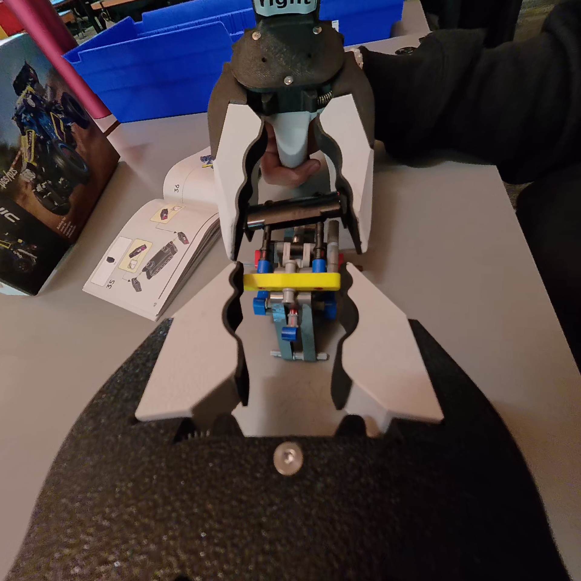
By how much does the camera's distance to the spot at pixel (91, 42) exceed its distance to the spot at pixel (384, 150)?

The spot at pixel (91, 42) is farther by 13.9 centimetres.

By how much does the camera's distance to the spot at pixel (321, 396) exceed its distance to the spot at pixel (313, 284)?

The spot at pixel (321, 396) is farther by 2.7 centimetres.

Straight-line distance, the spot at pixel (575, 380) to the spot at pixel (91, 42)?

My estimate is 74.8 centimetres.

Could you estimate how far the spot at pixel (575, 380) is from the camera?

Maybe 13.7 centimetres.

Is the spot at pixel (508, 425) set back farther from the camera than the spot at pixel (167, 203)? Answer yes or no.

No

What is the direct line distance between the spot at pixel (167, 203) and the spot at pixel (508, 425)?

Straight line: 34.7 centimetres.

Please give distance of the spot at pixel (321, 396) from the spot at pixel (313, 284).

Best guess: 7.6 centimetres.

